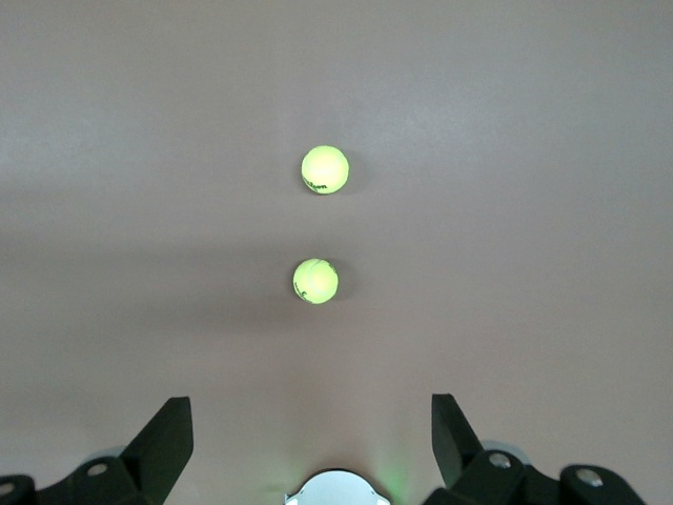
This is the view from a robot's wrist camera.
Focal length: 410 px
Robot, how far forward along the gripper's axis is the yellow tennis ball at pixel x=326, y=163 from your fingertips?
Something like 41.7 centimetres.
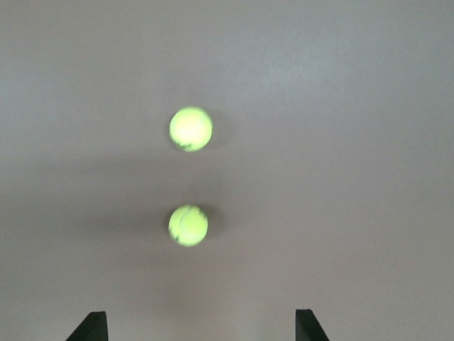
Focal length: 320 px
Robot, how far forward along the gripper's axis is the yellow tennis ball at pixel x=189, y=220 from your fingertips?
Something like 38.0 centimetres.
